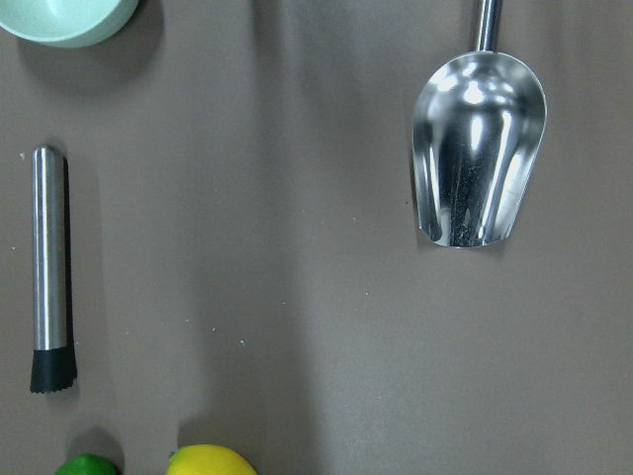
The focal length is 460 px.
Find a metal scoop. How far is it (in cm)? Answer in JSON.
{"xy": [480, 114], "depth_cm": 34.3}
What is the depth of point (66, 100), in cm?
40.1
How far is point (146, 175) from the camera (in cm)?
39.5
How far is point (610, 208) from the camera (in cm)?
36.5
